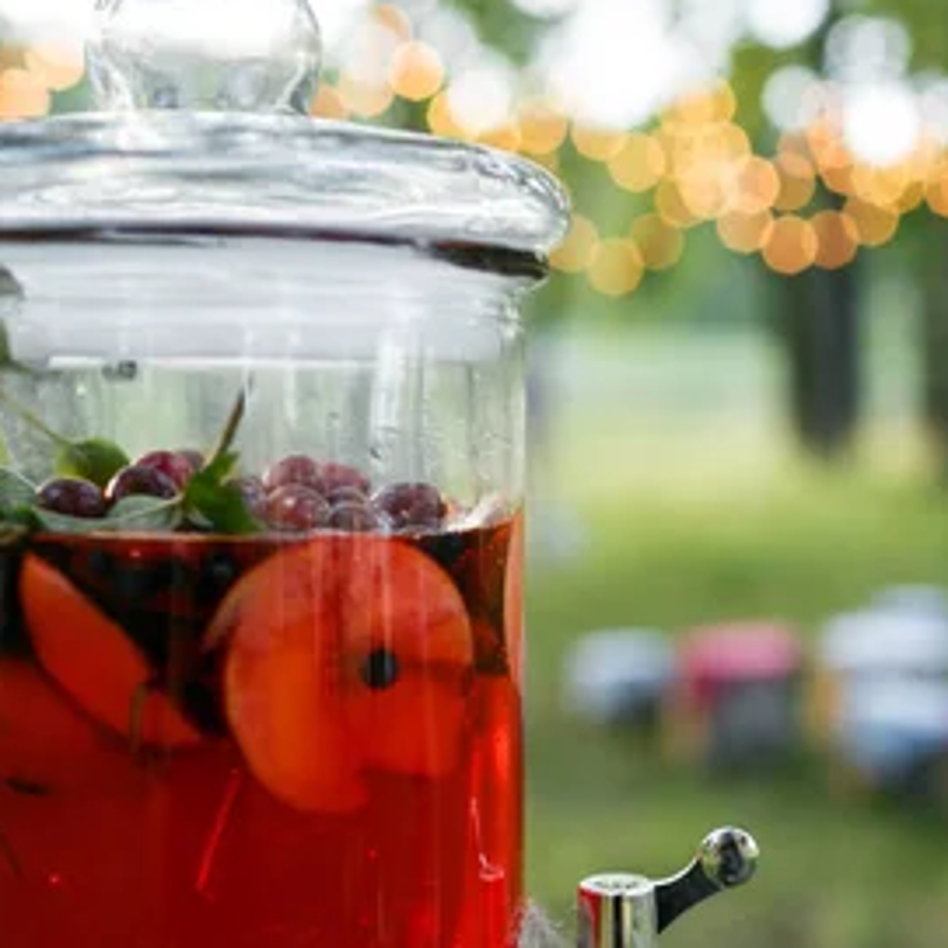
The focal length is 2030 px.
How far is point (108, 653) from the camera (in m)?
0.792
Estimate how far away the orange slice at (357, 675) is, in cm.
81.2
